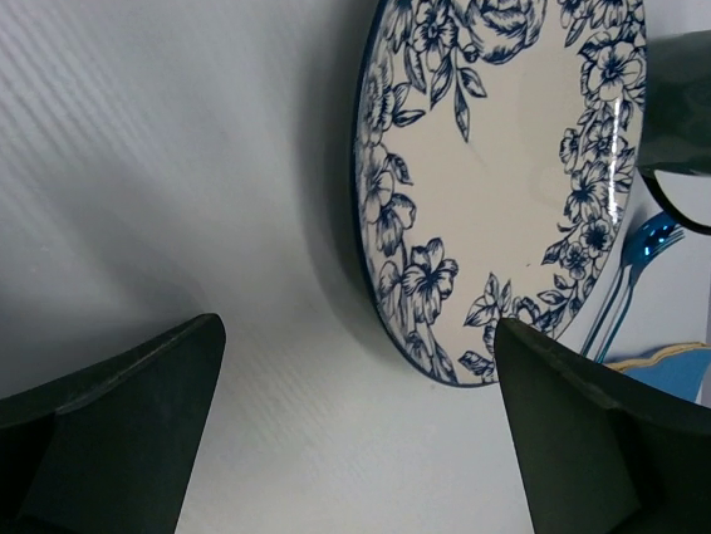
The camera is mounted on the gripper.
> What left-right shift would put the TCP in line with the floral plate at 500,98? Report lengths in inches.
right: 2.3 inches
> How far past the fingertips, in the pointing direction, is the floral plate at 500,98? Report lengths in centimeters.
11.1 centimeters
